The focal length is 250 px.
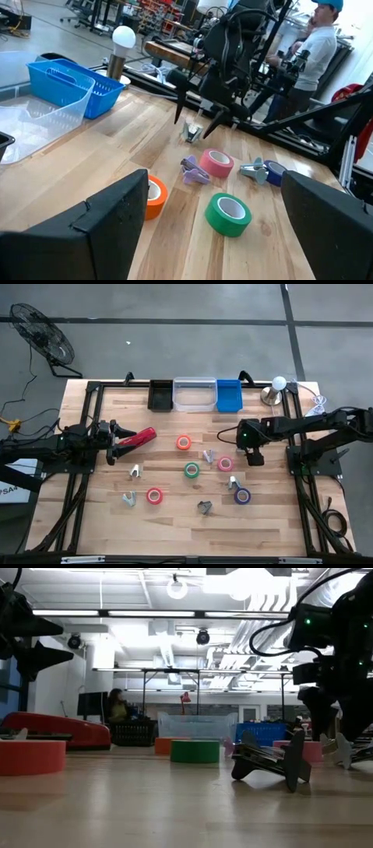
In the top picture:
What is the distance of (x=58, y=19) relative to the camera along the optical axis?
5379 millimetres

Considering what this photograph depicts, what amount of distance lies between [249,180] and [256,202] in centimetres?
6.9

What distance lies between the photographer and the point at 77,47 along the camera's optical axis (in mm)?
4310

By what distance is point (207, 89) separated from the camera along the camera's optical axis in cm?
47.9

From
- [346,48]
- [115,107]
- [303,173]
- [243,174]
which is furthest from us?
[346,48]

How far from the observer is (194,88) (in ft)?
1.738

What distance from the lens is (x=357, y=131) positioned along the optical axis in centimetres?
70.5

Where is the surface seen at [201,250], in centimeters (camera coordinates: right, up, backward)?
(1.9, -13.3, -30.3)

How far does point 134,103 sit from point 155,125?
0.115 m

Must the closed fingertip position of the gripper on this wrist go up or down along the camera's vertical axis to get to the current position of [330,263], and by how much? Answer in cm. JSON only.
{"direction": "down", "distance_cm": 1.7}

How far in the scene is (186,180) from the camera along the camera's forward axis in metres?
0.420

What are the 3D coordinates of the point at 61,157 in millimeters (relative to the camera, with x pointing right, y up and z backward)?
(-178, -25, -363)

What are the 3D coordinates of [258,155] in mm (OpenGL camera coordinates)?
(187, -41, -641)

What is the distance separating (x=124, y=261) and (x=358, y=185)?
88.1 cm

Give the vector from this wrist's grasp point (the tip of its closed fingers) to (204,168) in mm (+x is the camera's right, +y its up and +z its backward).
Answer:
(20, -34, -367)

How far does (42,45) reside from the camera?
3757mm

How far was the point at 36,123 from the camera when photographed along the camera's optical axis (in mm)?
318

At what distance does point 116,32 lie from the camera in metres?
0.655

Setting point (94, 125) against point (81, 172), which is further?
point (94, 125)

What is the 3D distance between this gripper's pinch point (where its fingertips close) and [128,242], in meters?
0.043

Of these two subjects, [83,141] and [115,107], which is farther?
[115,107]

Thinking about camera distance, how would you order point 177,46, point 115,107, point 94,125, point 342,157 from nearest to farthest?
point 94,125, point 115,107, point 342,157, point 177,46

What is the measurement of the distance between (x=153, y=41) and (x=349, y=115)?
4.945ft

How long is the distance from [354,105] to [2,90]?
84.2 centimetres

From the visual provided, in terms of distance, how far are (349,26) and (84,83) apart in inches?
185.94

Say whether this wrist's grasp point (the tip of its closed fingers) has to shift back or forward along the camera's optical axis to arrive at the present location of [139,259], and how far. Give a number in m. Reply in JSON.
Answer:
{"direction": "forward", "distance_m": 0.154}

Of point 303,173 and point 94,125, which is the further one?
point 303,173
